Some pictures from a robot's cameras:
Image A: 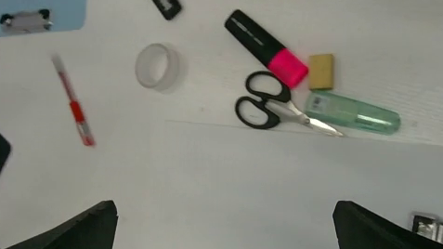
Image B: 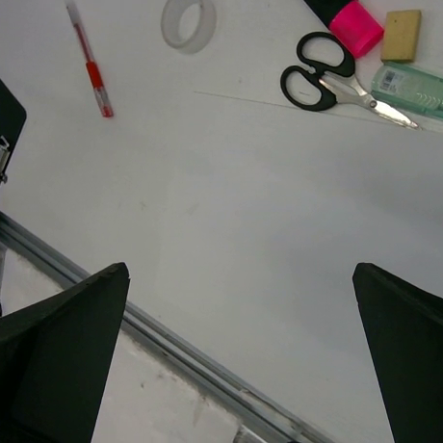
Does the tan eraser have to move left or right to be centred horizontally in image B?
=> left
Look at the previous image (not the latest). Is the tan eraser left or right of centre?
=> right
